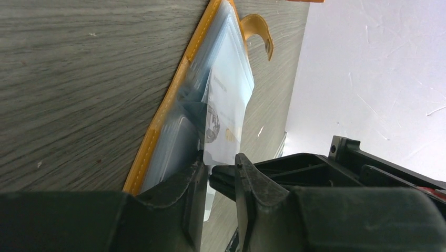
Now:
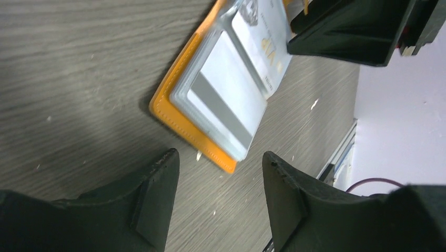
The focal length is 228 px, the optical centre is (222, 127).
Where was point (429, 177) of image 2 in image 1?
hidden
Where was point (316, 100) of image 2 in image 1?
[262, 127]
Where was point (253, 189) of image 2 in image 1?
[207, 230]
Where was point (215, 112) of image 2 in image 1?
hidden
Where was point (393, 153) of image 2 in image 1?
hidden
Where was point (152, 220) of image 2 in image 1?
on the gripper
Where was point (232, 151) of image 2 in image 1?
hidden
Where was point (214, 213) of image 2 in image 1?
out of view
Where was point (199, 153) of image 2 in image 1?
hidden
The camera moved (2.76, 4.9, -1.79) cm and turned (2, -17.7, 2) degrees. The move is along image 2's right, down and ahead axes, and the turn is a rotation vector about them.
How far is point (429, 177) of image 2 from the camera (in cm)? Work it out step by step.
Match in image 1: hidden, so can't triangulate
Estimated depth ≈ 56.2 cm
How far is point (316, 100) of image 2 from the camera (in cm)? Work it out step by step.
Match in image 1: (262, 127)
Lens distortion: small
Without the rotation = (262, 127) rotated by (-2, 17.7, -2) degrees = (342, 133)
Parallax in y = 133 - 100 = 33 px
Pixels from centre = 133 - 127 = 6 px
Depth = (focal length * move down - pixels from centre * move ahead) / parallax = (228 * 4.9 - 6 * (-1.79)) / 33 = (1117.2 - (-10.74)) / 33 = 1127.94 / 33 = 34.2 cm
